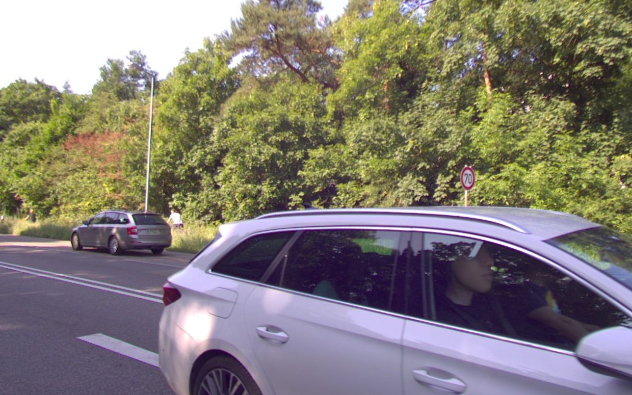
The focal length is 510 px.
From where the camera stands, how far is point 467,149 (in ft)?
55.1

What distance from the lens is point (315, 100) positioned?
25794 mm

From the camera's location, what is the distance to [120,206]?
31.3 meters

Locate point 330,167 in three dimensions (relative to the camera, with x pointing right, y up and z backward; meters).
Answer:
(0.63, 1.30, -22.51)

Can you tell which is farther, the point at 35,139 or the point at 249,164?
the point at 35,139

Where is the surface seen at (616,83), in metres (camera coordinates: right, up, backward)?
(12.00, 4.44, -20.27)

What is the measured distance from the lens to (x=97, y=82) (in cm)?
5652

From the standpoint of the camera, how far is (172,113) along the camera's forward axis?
96.2 feet

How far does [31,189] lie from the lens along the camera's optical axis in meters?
39.6

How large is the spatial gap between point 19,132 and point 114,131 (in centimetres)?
1993

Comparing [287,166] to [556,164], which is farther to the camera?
[287,166]

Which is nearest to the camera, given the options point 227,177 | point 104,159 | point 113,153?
point 227,177

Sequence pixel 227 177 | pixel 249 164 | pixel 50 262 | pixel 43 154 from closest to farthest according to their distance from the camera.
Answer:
pixel 50 262 < pixel 249 164 < pixel 227 177 < pixel 43 154

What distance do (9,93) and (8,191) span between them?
854 inches

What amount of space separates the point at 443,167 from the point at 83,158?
2919 cm

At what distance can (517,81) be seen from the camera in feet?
87.4

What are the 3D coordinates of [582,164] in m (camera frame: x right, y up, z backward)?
(7.95, 0.95, -15.16)

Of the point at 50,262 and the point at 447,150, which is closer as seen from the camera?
the point at 50,262

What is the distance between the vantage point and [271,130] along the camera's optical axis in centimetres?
2459

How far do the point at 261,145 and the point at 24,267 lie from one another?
13.4 metres

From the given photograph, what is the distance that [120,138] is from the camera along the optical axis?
3363 cm

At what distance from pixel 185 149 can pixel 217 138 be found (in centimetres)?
303

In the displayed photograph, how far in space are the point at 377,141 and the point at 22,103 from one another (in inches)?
2054
